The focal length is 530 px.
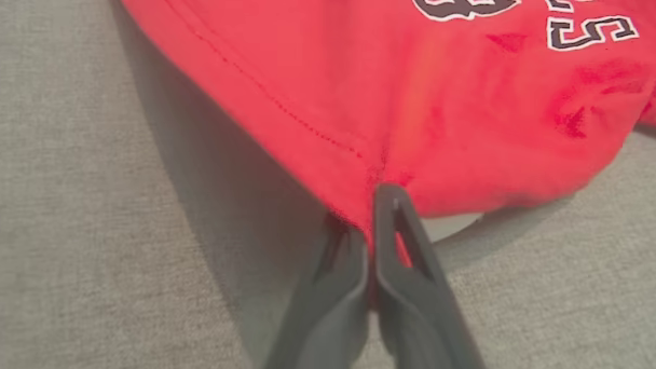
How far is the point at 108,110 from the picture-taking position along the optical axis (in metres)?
0.19

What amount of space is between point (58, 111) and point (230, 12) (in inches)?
2.74

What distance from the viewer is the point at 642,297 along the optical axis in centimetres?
18.9

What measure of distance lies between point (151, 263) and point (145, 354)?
0.085ft

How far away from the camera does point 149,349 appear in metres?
0.15

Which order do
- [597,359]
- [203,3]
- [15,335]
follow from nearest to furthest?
1. [15,335]
2. [597,359]
3. [203,3]

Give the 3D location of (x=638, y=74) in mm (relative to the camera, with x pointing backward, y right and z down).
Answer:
(-235, 147, -52)

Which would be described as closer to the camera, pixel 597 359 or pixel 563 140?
pixel 597 359

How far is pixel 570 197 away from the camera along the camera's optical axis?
0.678 ft

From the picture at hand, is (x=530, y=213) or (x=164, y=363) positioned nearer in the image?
(x=164, y=363)

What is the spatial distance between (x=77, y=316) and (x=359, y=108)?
0.336 ft

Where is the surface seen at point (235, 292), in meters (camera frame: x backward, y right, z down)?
(-0.161, -0.027, 0.032)

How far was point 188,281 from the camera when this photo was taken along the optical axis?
0.525ft

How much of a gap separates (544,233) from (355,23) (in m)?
0.11

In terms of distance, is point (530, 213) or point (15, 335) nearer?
point (15, 335)

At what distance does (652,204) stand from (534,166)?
73 millimetres

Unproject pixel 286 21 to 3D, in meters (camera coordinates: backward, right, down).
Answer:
(-0.205, -0.016, -0.064)

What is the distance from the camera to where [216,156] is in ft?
0.60

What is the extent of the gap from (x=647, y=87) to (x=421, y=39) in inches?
4.42

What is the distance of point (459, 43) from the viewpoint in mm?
222

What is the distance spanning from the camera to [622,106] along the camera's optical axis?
0.706 ft

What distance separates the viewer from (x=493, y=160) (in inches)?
7.04

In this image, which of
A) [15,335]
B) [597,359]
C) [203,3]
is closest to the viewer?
[15,335]
